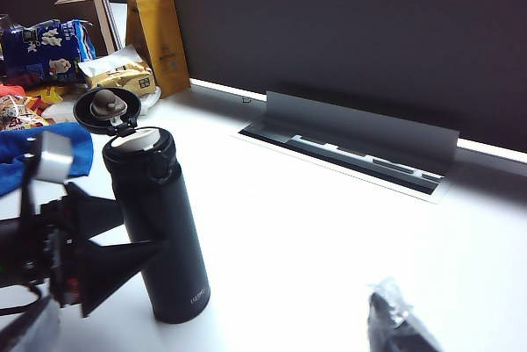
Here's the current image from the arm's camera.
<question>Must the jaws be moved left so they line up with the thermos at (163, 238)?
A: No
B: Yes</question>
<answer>B</answer>
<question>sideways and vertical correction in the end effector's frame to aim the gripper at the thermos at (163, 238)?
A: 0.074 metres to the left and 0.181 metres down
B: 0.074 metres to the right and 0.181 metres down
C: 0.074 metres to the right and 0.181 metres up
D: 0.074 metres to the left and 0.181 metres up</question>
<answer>A</answer>
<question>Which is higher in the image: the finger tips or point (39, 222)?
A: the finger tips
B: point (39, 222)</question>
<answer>B</answer>
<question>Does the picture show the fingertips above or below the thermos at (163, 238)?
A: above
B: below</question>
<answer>B</answer>
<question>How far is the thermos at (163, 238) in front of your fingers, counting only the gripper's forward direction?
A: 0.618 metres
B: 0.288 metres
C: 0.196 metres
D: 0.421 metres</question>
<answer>C</answer>
